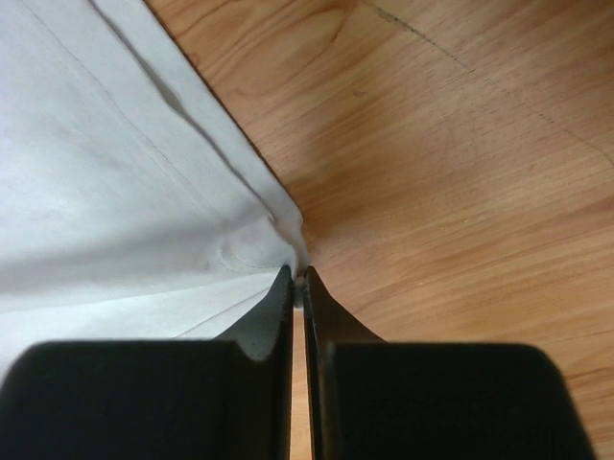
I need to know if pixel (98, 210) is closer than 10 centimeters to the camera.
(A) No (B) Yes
(A)

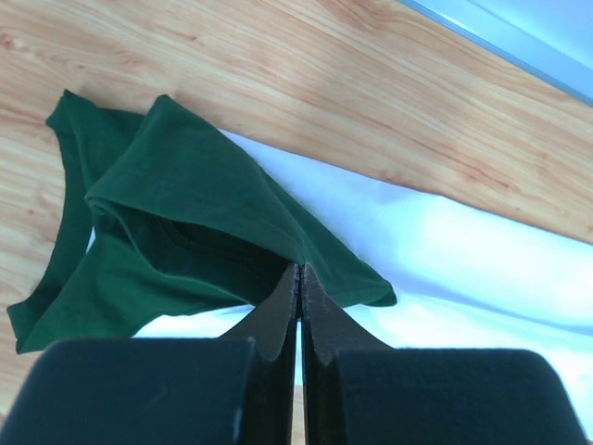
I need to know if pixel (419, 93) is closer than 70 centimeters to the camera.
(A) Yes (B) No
(A)

